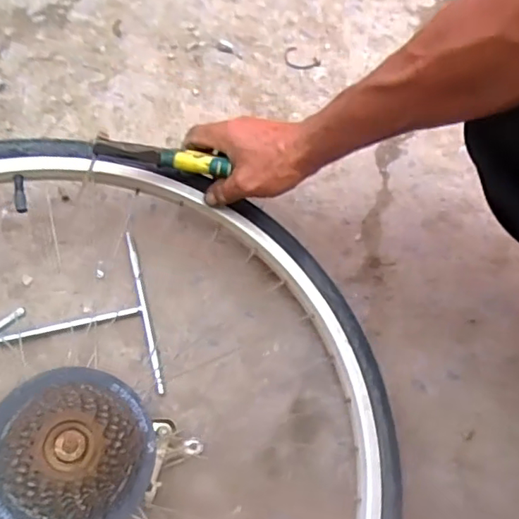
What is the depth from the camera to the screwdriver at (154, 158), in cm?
50.9
